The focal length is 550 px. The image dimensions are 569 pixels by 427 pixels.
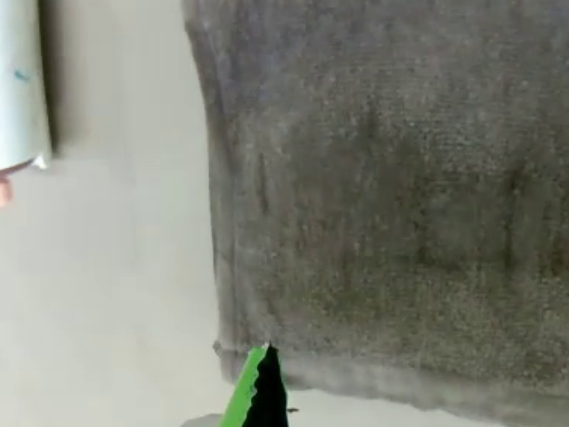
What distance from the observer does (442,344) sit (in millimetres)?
189

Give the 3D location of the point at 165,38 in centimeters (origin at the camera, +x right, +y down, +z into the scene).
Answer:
(-4.6, -6.6, 19.9)

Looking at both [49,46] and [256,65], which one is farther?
[49,46]

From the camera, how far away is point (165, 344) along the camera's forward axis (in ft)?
0.83

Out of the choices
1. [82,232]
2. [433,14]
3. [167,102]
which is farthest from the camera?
[82,232]

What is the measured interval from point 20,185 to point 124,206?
0.07m

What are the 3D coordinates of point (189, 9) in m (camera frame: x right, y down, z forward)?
(-0.031, -0.066, 0.170)

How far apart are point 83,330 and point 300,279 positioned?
0.14 meters

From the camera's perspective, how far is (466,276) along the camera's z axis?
0.18 metres

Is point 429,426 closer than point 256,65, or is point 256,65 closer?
point 256,65

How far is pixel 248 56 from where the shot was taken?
0.17m

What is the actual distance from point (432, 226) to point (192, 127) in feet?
0.32

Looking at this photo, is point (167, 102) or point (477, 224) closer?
point (477, 224)

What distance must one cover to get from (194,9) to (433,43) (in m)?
0.08

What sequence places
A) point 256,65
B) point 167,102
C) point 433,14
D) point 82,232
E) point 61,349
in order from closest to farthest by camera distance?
point 433,14 → point 256,65 → point 167,102 → point 82,232 → point 61,349

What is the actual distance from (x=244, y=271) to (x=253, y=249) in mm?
11

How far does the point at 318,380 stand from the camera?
0.21m

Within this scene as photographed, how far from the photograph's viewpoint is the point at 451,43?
15.4 cm

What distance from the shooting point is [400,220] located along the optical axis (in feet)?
0.59

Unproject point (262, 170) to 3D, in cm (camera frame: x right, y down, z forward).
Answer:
(-0.8, -1.5, 19.4)

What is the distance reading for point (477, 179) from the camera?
0.549ft

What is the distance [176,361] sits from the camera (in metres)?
0.26

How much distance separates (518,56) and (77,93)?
175 millimetres
